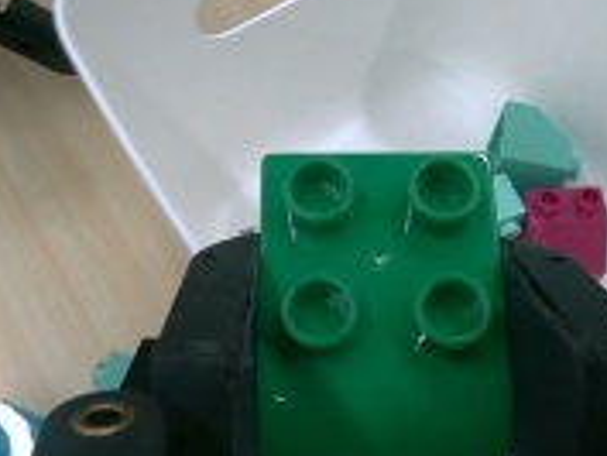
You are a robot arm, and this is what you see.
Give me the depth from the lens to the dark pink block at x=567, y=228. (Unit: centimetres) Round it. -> 29 cm
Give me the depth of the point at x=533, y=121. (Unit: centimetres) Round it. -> 31 cm
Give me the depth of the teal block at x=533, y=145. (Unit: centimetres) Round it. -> 30 cm
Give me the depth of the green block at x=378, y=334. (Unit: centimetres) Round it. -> 9 cm
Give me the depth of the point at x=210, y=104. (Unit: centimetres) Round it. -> 29 cm
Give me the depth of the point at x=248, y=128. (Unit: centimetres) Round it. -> 32 cm
